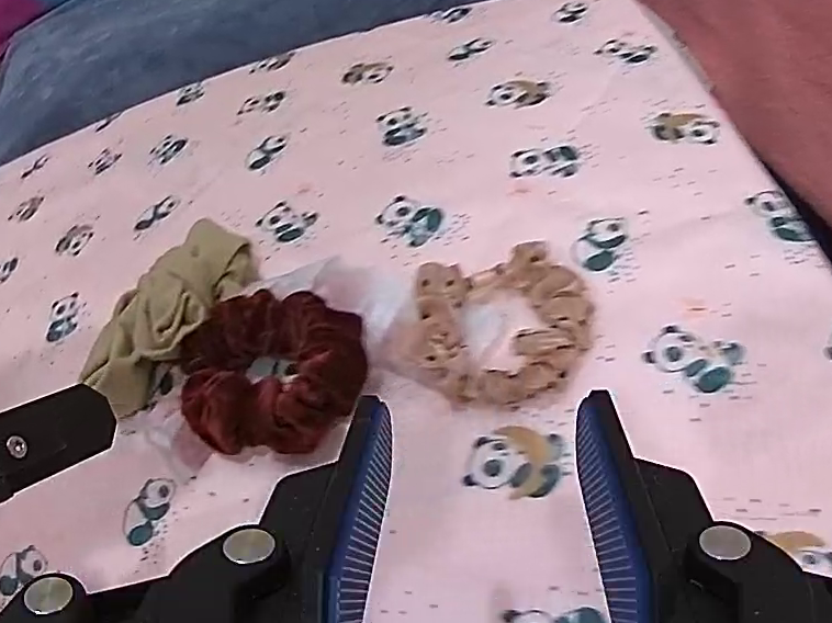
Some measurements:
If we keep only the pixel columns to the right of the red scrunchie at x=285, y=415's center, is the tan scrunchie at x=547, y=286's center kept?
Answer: yes
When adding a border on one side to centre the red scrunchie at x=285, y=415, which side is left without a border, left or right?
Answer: right
